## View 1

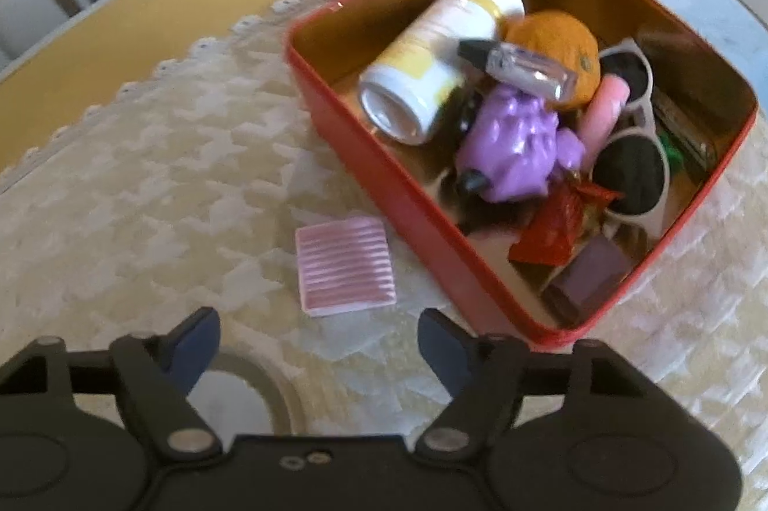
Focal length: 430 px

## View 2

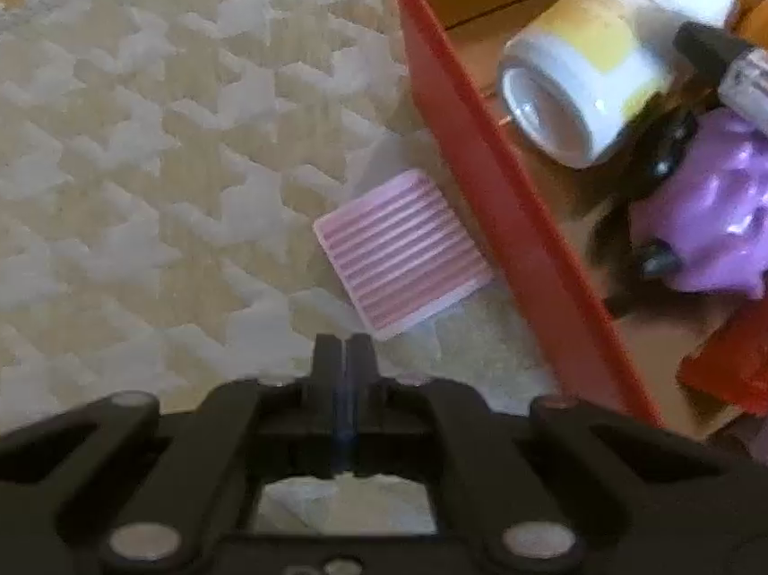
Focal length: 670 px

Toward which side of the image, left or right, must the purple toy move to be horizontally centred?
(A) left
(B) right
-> A
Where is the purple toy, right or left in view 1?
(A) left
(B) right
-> B
